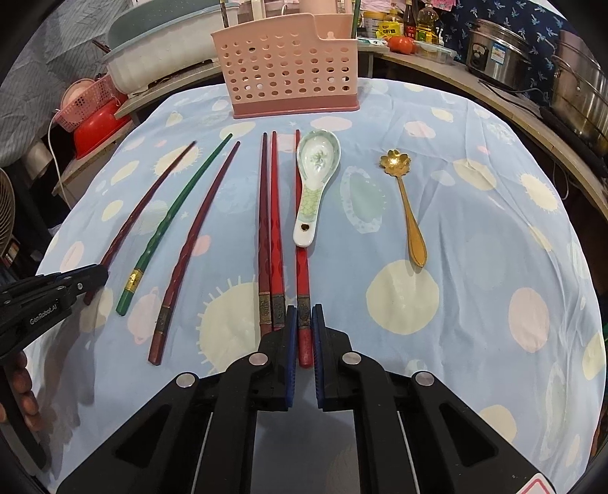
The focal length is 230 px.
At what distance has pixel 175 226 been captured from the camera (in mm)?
181

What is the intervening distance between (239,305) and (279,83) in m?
0.28

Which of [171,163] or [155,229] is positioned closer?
[155,229]

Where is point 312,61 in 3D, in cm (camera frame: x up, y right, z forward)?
(24.4, 0.9, 22.1)

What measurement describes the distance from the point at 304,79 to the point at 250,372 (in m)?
0.32

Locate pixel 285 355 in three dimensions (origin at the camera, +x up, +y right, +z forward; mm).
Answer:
(-35, -7, 78)

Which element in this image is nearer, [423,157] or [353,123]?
[423,157]

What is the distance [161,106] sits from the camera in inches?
14.86

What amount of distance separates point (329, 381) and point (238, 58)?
346 mm

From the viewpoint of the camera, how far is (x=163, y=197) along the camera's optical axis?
8.16 inches

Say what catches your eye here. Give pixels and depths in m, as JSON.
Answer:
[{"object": "bench", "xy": [475, 228], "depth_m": 0.148}, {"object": "caddy", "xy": [290, 65], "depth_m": 0.224}, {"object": "red chopstick", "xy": [302, 266], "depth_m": 0.144}]

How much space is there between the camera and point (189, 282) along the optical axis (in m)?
0.15

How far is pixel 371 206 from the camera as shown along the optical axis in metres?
0.17

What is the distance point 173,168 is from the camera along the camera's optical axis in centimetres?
23.5

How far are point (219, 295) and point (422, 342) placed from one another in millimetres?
125

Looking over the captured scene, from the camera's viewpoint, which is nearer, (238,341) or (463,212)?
(238,341)

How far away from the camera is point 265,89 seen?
257 mm

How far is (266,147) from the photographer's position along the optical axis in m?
0.23
